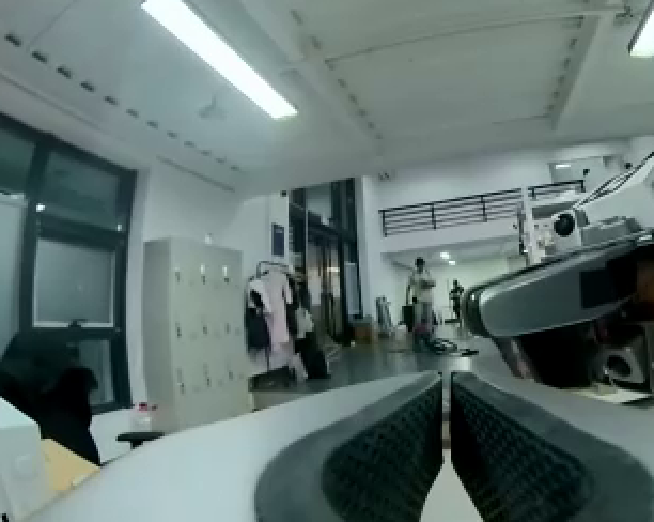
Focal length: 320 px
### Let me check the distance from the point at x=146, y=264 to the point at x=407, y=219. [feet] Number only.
12.5

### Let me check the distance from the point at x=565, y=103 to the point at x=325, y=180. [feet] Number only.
9.1

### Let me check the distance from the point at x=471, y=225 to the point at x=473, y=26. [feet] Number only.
11.8

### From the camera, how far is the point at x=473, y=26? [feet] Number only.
5.4

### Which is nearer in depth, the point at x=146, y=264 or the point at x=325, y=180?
point at x=146, y=264

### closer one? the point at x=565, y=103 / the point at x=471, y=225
point at x=565, y=103

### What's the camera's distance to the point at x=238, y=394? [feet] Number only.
11.3

